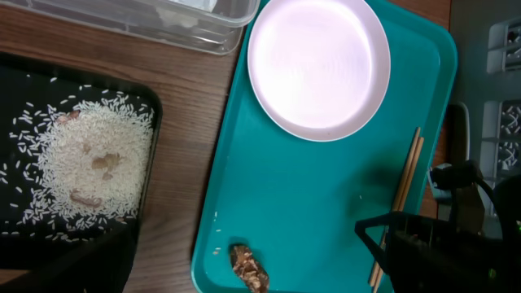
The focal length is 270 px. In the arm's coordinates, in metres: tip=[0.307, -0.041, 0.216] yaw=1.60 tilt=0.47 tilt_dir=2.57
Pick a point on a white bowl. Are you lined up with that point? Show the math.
White bowl: pixel (319, 56)
Where the gripper would land: (208, 162)
Offset right in the picture ≈ 0.135 m
Offset up in the picture ≈ 0.129 m
Picture right, in the arm's axes = (cos(yaw), sin(yaw)) = (cos(1.60), sin(1.60)) = (-0.029, 1.000)
Picture up, in the arm's axes = (-sin(yaw), cos(yaw)) = (-1.000, -0.029)
Move = offset right × picture right + offset up × picture up = 0.135 × (-0.029, 1.000) + 0.129 × (-1.000, -0.029) = (-0.133, 0.131) m
New position = tip + move = (0.307, -0.041) + (-0.133, 0.131) = (0.174, 0.090) m
Length of the move = √((-0.133)² + 0.131²) = 0.187 m
Lined up (within 0.02 m)? 0.187 ≥ 0.02, so no
